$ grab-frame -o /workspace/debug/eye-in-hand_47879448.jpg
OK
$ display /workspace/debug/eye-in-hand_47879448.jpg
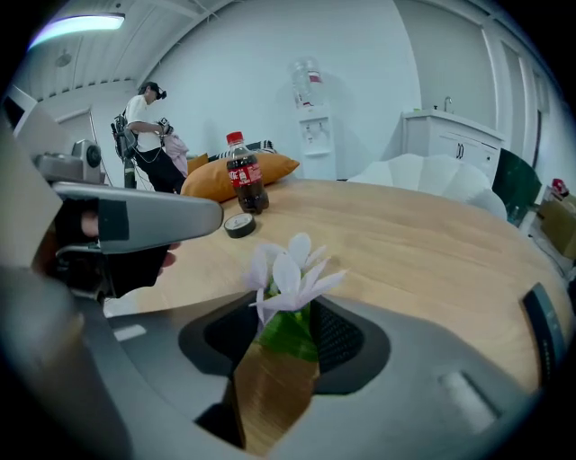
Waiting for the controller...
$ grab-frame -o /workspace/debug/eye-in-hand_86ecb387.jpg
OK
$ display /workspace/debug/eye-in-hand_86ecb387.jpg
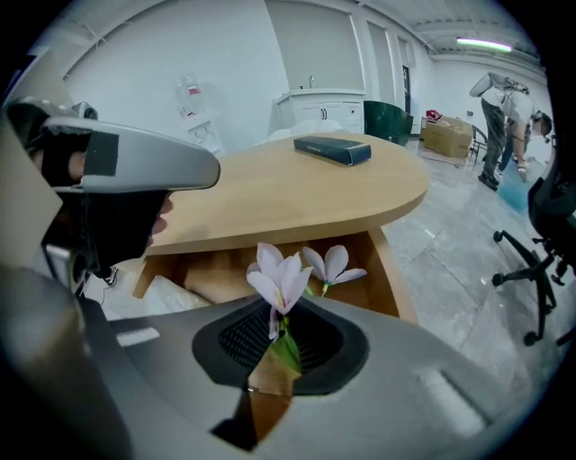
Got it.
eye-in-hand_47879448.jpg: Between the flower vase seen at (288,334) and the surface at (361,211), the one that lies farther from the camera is the surface at (361,211).
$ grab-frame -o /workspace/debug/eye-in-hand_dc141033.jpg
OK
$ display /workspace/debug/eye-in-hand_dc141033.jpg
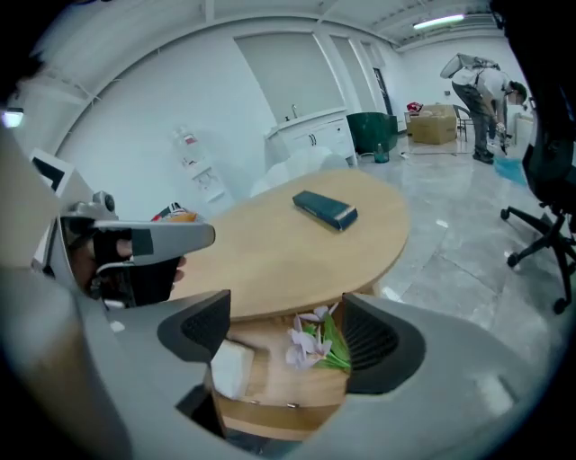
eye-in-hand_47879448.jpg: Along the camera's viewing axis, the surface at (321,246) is 16.3 cm out.
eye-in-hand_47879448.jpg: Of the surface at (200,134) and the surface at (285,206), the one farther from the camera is the surface at (200,134).
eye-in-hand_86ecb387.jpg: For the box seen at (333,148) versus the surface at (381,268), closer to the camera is the surface at (381,268).
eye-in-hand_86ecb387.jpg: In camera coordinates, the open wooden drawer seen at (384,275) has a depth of 9.9 cm.
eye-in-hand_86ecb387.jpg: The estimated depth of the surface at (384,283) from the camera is 9.9 cm.
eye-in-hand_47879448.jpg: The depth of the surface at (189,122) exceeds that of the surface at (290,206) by 116.3 cm.
